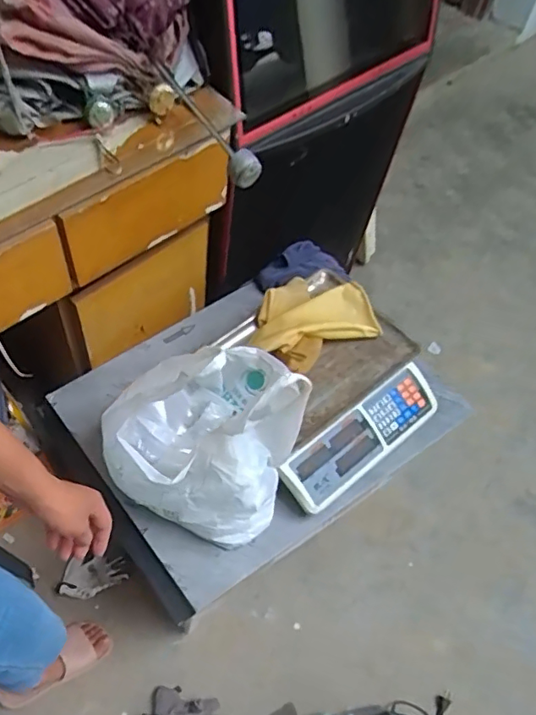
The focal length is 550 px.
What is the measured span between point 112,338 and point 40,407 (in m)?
0.200

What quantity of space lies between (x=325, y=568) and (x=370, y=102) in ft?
3.136

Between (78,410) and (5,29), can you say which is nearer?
(5,29)

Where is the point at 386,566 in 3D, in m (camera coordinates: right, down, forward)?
(0.285, 0.524, 1.337)

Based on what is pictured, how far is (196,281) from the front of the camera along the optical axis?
123.1 centimetres

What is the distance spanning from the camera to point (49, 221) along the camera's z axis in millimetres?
801

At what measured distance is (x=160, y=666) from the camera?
110.5 cm

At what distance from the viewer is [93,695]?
1056 millimetres

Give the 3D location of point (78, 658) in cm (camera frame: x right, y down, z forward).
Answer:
(-41.5, 66.0, 105.3)

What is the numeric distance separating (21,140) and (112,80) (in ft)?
0.524

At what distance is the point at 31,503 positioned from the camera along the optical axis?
49.6 cm

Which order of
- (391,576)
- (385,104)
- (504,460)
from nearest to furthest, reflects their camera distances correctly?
1. (385,104)
2. (391,576)
3. (504,460)

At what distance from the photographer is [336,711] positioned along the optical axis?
1.108 meters

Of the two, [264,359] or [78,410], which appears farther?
[78,410]

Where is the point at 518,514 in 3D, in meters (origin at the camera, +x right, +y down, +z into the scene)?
(0.647, 0.434, 1.517)

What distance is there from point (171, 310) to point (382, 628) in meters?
0.874

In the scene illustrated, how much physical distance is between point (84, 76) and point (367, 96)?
0.514m

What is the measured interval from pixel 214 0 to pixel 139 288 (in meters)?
0.435

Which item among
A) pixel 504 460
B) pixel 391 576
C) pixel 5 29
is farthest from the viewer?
pixel 504 460

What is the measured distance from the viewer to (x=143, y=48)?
913 mm

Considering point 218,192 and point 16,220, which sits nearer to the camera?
point 16,220

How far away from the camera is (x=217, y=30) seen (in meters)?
0.975

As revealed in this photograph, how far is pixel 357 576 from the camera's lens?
130.1cm
